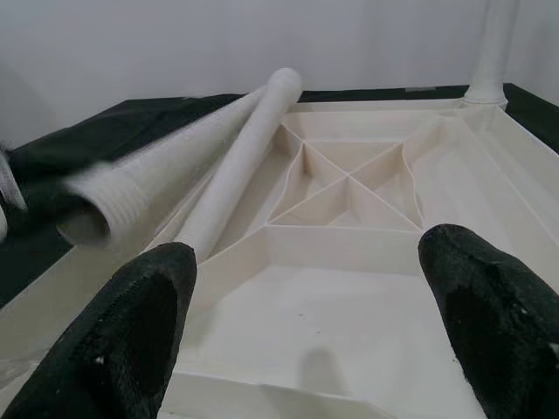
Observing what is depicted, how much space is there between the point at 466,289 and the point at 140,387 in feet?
0.233

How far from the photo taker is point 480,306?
0.072 meters

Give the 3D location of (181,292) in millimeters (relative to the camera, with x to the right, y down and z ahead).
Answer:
(-24, 21, 86)

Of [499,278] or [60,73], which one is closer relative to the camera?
[499,278]

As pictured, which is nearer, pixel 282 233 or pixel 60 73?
pixel 282 233

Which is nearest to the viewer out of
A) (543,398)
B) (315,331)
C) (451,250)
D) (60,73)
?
(543,398)

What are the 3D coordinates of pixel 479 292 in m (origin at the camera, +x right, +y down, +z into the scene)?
(0.041, 0.018, 0.073)

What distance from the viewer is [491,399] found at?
0.069 m

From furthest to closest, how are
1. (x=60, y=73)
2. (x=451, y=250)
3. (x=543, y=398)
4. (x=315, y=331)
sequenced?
(x=60, y=73)
(x=315, y=331)
(x=451, y=250)
(x=543, y=398)

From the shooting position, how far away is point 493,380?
68 mm

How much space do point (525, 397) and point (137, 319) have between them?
7.2 cm

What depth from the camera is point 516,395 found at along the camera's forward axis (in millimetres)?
63

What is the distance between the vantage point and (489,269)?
7.2 centimetres

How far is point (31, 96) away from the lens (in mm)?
858

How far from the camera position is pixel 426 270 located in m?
0.098

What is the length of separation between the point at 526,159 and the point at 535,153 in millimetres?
10

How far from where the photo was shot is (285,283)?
8.97 inches

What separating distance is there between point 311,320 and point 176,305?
12.9 cm

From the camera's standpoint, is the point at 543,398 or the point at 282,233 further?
the point at 282,233

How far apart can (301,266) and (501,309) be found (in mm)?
173

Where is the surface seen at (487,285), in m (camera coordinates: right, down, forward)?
(0.042, 0.016, 0.071)

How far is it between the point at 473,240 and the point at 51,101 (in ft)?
3.324

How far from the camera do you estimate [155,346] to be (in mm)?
74
